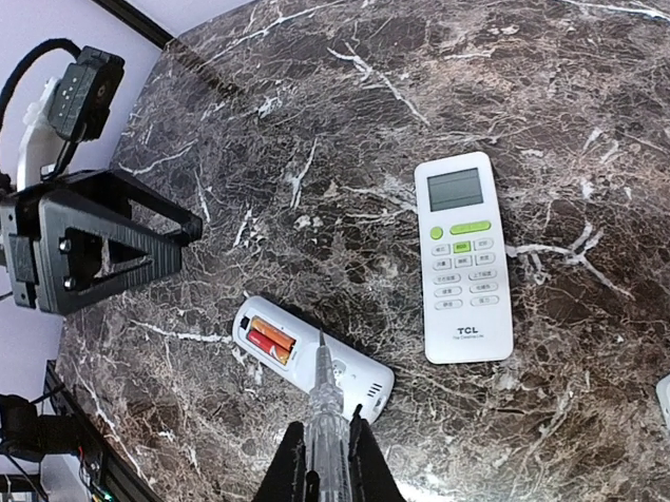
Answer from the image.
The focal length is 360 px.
### Along the viewing direction, how far away is point (50, 275), in mm?
~142 mm

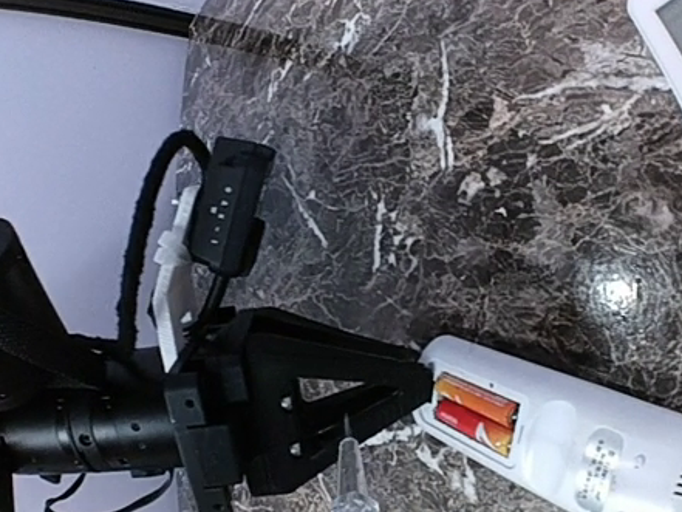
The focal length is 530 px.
### Along the viewing direction, how far away is point (628, 75), in mm?
~168 mm

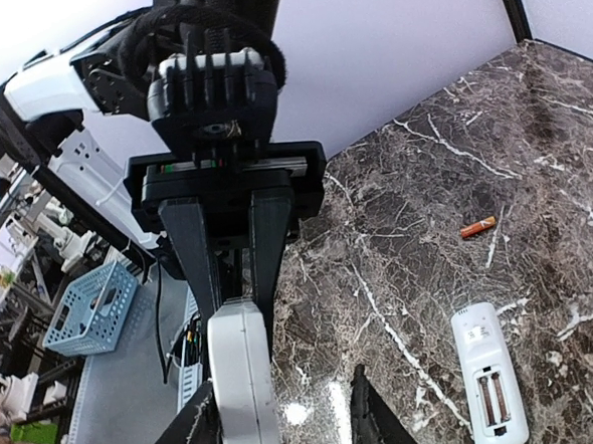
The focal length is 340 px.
### Along the viewing direction, how far away is point (477, 151), in mm?
~432 mm

